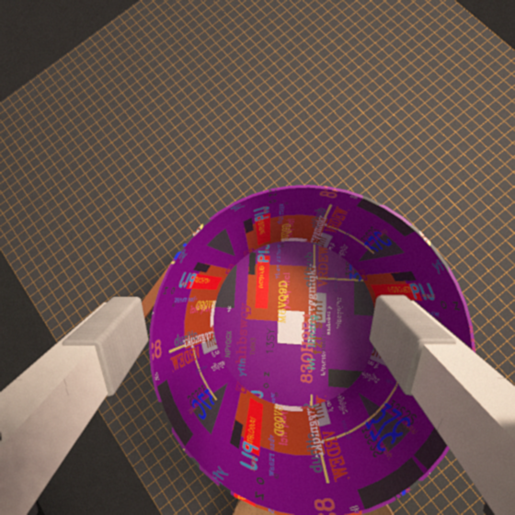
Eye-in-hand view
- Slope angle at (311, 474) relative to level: 82 degrees
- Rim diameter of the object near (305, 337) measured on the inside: 21.9 cm
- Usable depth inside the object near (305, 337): 10.8 cm
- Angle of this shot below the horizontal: 81 degrees
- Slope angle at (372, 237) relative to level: 81 degrees
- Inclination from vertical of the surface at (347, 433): 11 degrees
